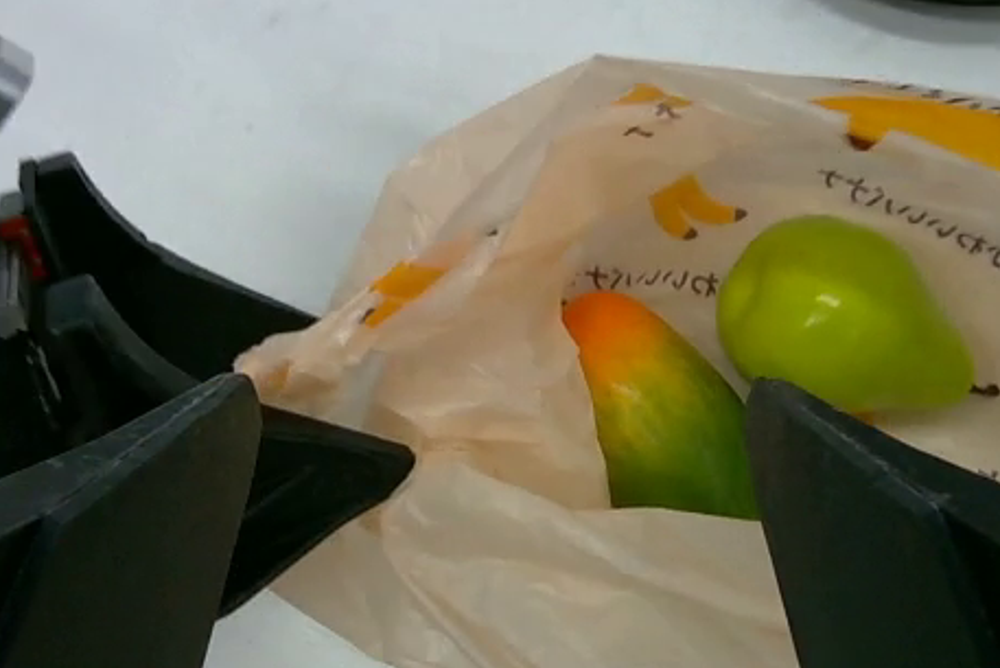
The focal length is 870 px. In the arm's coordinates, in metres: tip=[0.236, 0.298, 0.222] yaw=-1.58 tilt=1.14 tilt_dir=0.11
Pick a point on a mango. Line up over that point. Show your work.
Mango: pixel (668, 417)
Where the gripper would land: (616, 447)
Gap right in the image ≈ 0.016 m
Gap up in the image ≈ 0.009 m
Image right, in the arm's axes = (cos(yaw), sin(yaw)) = (cos(-1.58), sin(-1.58)) = (-0.009, -1.000)
Image up, in the arm's axes = (-sin(yaw), cos(yaw)) = (1.000, -0.009)
Move = gap right × image right + gap up × image up = 0.016 × (-0.009, -1.000) + 0.009 × (1.000, -0.009) = (0.009, -0.016) m
Goal = tip + move = (0.236, 0.298) + (0.009, -0.016) = (0.245, 0.282) m
Length of the move = √(0.009² + (-0.016)²) = 0.018 m
Lined up before the move (within 0.02 m)? 0.018 < 0.02, so yes
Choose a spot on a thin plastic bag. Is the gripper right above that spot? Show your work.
Thin plastic bag: pixel (615, 642)
Where the gripper would land: (616, 447)
Gap right in the image ≈ 0.001 m
Gap up in the image ≈ -0.056 m
Image right, in the arm's axes = (cos(yaw), sin(yaw)) = (cos(-1.58), sin(-1.58)) = (-0.009, -1.000)
Image up, in the arm's axes = (-sin(yaw), cos(yaw)) = (1.000, -0.009)
Move = gap right × image right + gap up × image up = 0.001 × (-0.009, -1.000) + (-0.056) × (1.000, -0.009) = (-0.056, 0.000) m
Goal = tip + move = (0.236, 0.298) + (-0.056, 0.000) = (0.180, 0.298) m
Length of the move = √((-0.056)² + 0.000²) = 0.056 m
Lined up (within 0.02 m)? 0.056 ≥ 0.02, so no
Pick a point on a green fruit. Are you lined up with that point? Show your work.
Green fruit: pixel (828, 309)
Where the gripper would land: (616, 447)
Gap right in the image ≈ 0.067 m
Gap up in the image ≈ 0.039 m
Image right, in the arm's axes = (cos(yaw), sin(yaw)) = (cos(-1.58), sin(-1.58)) = (-0.009, -1.000)
Image up, in the arm's axes = (-sin(yaw), cos(yaw)) = (1.000, -0.009)
Move = gap right × image right + gap up × image up = 0.067 × (-0.009, -1.000) + 0.039 × (1.000, -0.009) = (0.038, -0.067) m
Goal = tip + move = (0.236, 0.298) + (0.038, -0.067) = (0.274, 0.231) m
Length of the move = √(0.038² + (-0.067)²) = 0.077 m
Lined up (within 0.02 m)? 0.077 ≥ 0.02, so no
